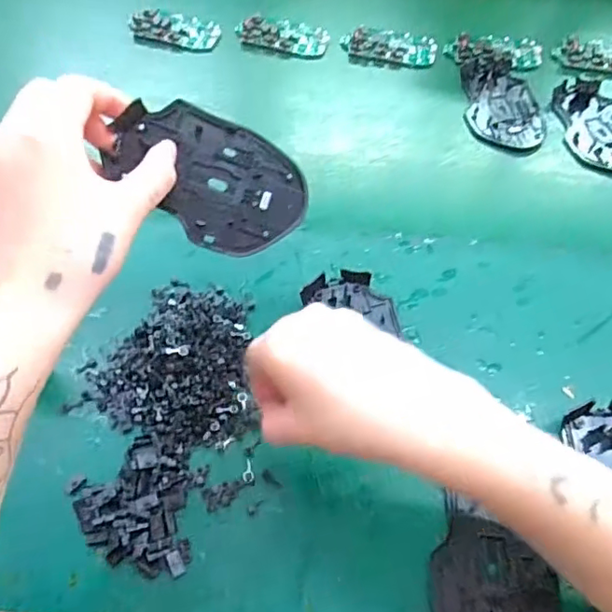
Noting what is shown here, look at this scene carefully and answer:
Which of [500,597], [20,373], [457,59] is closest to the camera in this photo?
[20,373]

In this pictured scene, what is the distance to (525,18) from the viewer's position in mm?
764

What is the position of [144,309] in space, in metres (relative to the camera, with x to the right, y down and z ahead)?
(-0.122, 0.002, 0.422)

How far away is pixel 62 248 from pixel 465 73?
459 mm

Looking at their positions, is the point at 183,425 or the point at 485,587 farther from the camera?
the point at 183,425

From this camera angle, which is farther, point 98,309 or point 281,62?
point 281,62

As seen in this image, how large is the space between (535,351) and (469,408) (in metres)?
0.171

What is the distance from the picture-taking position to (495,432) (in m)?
0.267

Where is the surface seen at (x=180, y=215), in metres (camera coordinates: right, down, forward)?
(-0.074, -0.054, 0.331)

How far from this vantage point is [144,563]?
338mm

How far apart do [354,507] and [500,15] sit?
2.362ft

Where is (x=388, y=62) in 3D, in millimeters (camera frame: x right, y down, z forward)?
(85, -251, 580)

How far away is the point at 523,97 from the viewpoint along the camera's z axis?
1.813 ft

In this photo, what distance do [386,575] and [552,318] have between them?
0.224 meters

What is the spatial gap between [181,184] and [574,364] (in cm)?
30.2

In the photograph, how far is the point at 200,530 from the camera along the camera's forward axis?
0.350 metres

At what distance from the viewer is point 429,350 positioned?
416 mm

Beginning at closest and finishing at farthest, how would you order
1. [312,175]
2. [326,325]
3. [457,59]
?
[326,325], [312,175], [457,59]

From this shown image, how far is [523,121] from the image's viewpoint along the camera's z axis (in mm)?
535

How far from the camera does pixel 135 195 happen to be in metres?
0.283

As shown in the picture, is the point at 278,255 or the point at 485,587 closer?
the point at 485,587

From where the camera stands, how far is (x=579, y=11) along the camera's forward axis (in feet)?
2.361

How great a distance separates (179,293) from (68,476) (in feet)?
0.486
